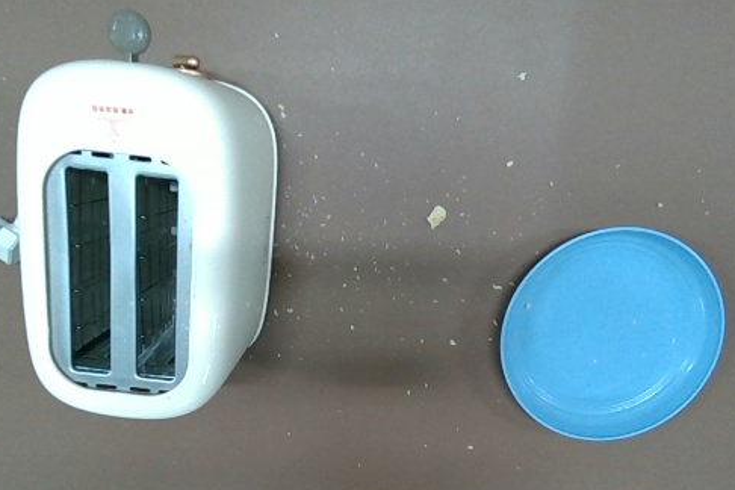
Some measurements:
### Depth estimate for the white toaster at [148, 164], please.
about 33.9 centimetres

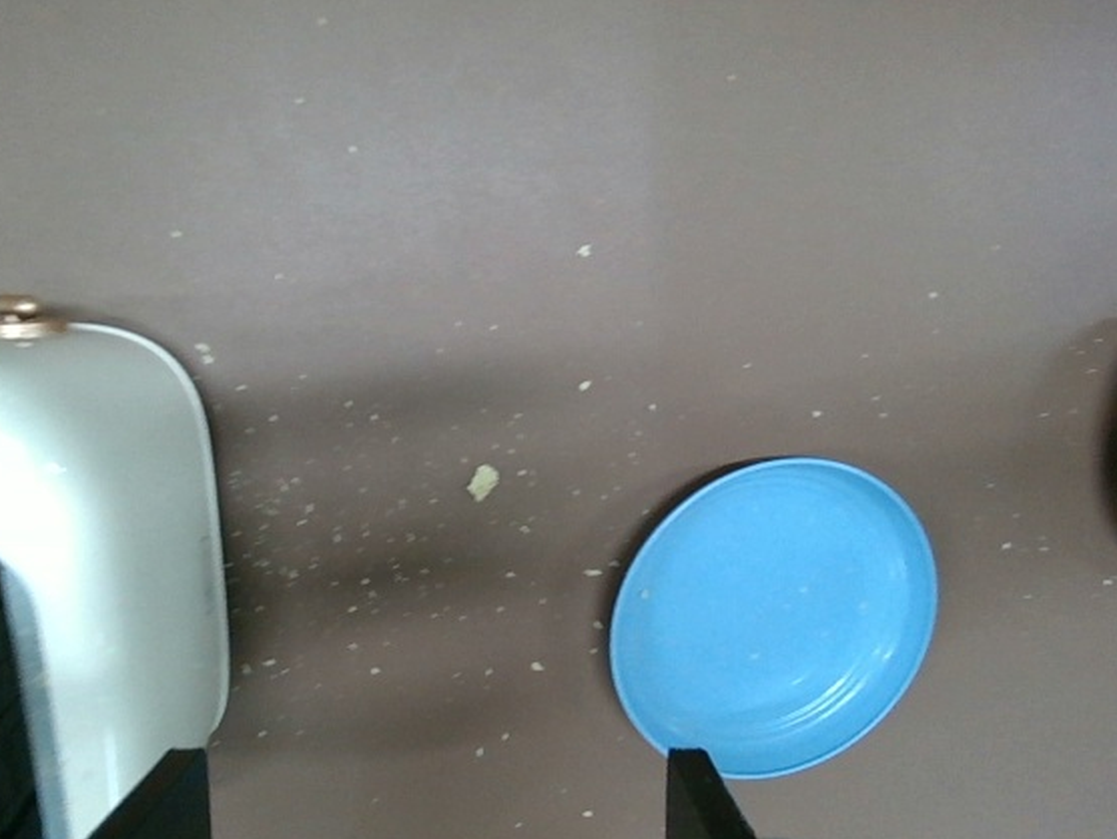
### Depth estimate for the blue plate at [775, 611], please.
about 46.1 centimetres

